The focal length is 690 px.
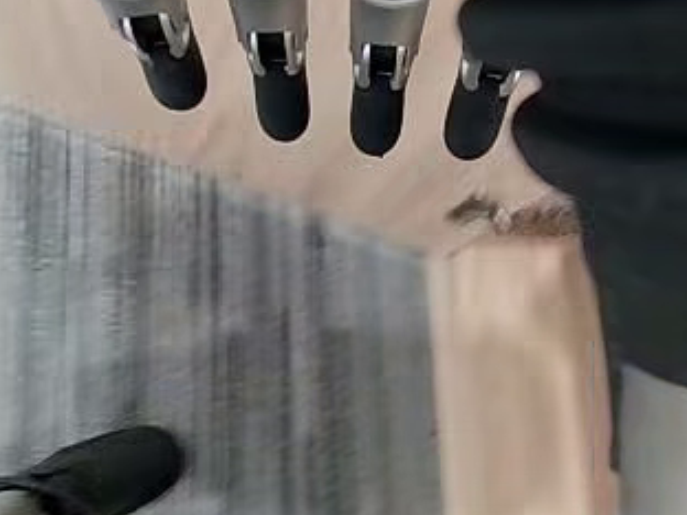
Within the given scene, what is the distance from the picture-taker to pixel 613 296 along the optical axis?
0.07 m

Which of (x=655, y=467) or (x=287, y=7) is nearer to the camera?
(x=655, y=467)

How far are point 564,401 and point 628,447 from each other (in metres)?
0.51

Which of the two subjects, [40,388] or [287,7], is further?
[40,388]

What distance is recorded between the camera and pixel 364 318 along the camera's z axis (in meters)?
0.60

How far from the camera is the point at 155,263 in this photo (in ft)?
1.86

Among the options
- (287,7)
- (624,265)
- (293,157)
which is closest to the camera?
(624,265)

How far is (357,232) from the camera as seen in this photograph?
0.62m

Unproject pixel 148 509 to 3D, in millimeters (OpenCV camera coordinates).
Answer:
(-152, 196, 519)

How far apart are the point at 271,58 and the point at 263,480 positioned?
450 mm

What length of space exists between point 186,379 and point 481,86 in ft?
1.48

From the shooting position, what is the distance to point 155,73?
0.540ft

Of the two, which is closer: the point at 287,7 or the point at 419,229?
the point at 287,7

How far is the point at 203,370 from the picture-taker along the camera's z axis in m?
0.56

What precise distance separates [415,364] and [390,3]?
19.10 inches

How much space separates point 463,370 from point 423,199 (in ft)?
0.49

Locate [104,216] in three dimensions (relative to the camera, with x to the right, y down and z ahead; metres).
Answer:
(-0.197, -0.033, 0.566)

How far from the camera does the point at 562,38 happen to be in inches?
2.30

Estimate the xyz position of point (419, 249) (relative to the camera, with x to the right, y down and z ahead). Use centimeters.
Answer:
(6.8, -0.7, 61.7)

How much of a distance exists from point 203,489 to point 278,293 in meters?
0.17

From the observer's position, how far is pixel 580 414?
1.807 ft

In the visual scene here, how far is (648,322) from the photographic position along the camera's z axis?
6.7 centimetres

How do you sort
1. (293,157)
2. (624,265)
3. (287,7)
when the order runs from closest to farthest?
1. (624,265)
2. (287,7)
3. (293,157)
